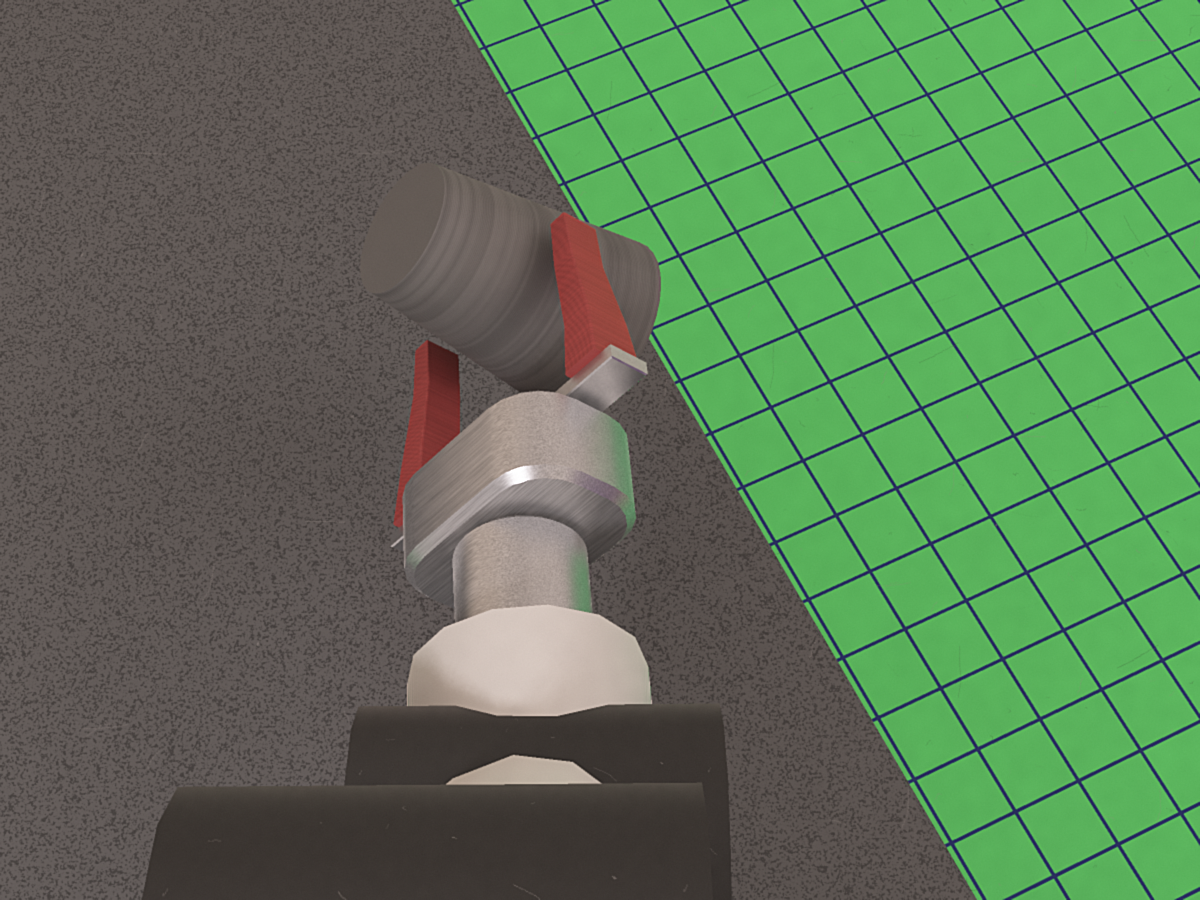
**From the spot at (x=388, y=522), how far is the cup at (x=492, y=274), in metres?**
Estimated: 0.161 m.

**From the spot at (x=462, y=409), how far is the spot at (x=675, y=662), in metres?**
Estimated: 0.143 m.

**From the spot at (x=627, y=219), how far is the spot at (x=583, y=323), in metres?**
Estimated: 1.032 m.

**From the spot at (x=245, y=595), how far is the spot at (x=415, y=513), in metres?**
Estimated: 0.171 m.

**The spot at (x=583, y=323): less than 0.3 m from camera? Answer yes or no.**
no

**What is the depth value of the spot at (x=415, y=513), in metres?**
About 0.741 m from the camera.

